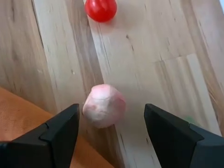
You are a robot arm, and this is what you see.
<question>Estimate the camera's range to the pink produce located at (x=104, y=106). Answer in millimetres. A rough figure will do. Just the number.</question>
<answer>107</answer>
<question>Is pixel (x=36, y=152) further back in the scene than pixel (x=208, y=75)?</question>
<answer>No</answer>
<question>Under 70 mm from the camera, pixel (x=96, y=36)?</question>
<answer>No</answer>
